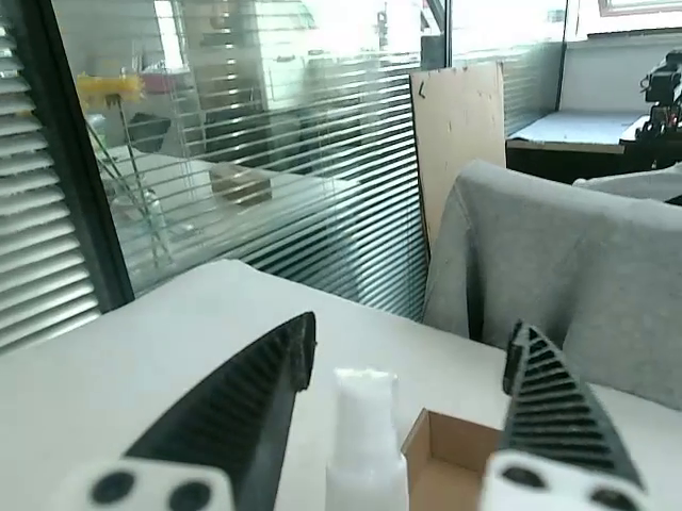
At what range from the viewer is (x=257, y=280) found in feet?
2.507

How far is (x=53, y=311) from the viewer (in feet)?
2.089

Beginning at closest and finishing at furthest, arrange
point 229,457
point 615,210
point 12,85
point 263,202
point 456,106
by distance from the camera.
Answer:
point 229,457 → point 615,210 → point 12,85 → point 263,202 → point 456,106

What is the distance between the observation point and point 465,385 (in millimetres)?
490

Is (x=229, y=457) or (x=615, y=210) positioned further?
(x=615, y=210)

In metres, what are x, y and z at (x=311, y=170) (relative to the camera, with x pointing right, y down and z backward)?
(-0.085, -0.175, -0.989)

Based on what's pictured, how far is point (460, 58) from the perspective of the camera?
1.291 meters

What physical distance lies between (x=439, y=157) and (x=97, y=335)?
887 millimetres

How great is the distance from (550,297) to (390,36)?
2.630 feet

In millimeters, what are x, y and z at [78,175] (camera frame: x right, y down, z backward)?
(-350, -103, -615)

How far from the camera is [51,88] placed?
0.569 meters

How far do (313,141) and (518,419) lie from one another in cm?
93.3

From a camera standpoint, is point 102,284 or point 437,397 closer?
point 437,397

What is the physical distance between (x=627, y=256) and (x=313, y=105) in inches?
27.32

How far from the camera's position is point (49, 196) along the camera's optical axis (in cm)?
60.5

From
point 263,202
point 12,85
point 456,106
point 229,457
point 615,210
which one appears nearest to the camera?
point 229,457

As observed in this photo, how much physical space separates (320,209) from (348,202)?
92mm

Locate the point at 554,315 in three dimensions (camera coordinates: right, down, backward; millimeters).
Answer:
(204, 60, -486)

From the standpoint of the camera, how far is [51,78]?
565mm

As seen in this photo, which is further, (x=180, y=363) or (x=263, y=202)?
(x=263, y=202)

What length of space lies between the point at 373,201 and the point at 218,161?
448 mm

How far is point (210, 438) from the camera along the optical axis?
0.086m

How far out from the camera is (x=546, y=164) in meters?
1.412
